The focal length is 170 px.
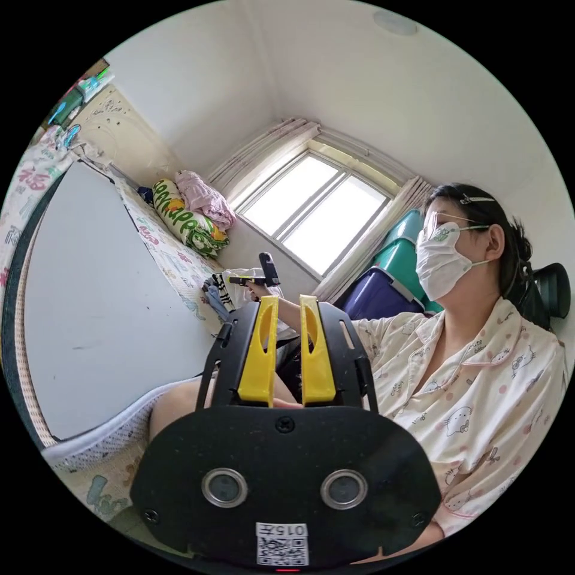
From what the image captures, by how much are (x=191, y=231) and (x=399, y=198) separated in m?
2.635

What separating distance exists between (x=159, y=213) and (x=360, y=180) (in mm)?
3181

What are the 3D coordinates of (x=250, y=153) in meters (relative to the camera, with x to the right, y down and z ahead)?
(-0.680, -2.438, 2.268)

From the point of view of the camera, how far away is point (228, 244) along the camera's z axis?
2.216 metres

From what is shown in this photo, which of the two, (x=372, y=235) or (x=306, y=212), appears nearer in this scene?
(x=372, y=235)

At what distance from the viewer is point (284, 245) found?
246.0cm

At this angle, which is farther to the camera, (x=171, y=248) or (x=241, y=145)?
(x=241, y=145)

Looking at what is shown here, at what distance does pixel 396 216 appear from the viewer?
1.751 m

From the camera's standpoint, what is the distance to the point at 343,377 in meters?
0.067

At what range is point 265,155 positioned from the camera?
87.38 inches

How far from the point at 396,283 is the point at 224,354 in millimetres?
1313

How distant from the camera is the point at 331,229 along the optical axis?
2411mm

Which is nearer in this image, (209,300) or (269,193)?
(209,300)

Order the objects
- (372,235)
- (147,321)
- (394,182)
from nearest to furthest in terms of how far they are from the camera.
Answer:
(147,321)
(372,235)
(394,182)

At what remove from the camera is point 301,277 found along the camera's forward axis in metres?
2.066

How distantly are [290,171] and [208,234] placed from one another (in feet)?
6.759

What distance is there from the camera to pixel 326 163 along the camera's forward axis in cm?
259.6

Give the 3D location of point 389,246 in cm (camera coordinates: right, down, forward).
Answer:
(94.3, -45.4, 139.4)

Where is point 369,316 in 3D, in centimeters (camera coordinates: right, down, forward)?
(57.8, 16.0, 114.2)

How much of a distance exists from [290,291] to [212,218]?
1319mm

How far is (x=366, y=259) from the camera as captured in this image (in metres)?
1.743

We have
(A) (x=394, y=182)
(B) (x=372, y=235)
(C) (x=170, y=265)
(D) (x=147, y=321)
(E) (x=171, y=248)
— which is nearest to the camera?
(D) (x=147, y=321)

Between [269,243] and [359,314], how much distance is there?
150.6cm
